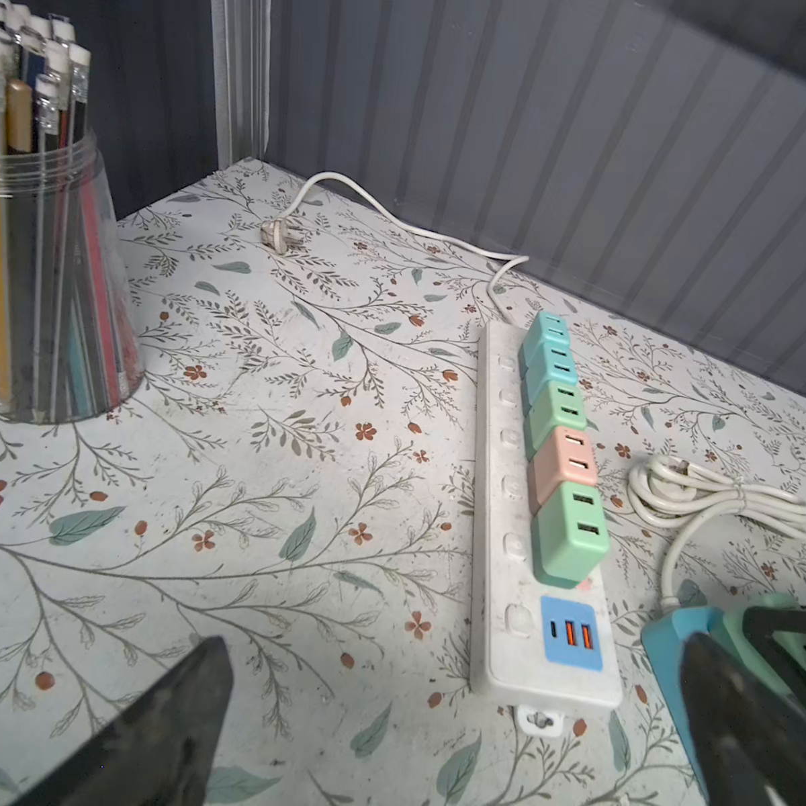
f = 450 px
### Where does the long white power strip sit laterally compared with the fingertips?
3.1 centimetres to the right

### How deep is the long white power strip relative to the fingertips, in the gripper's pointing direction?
18.6 centimetres

